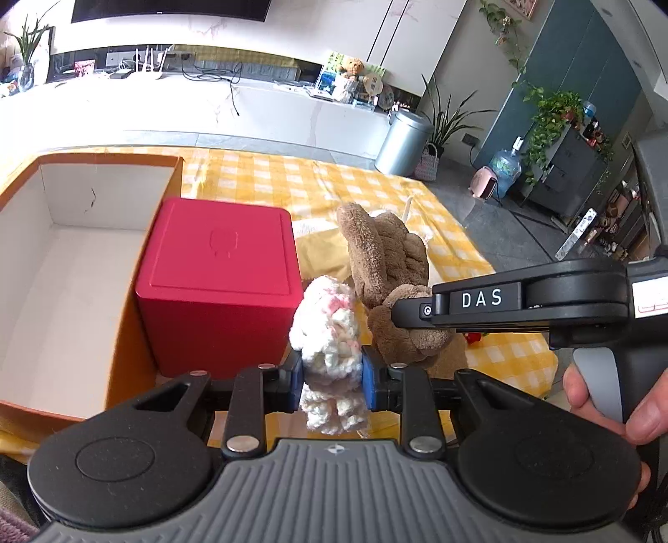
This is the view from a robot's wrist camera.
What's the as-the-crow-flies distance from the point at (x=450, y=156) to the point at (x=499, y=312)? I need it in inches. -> 105.7 inches.
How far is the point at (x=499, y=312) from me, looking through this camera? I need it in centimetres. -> 10.6 centimetres.
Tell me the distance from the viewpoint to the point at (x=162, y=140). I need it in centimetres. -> 134.8 centimetres.
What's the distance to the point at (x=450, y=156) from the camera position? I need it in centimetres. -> 239.2 centimetres.
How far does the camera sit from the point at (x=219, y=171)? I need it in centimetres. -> 51.5 centimetres.
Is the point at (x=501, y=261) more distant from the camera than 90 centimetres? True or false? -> True.
